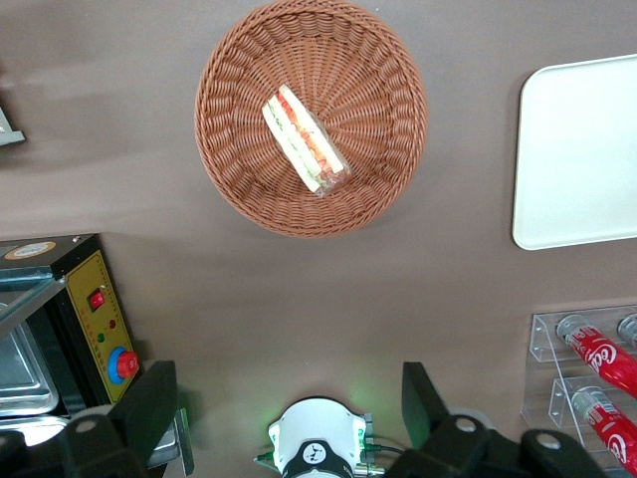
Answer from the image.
does the sandwich near (x=304, y=139) fall within 0.2 m of gripper tips
(yes/no) Answer: No.
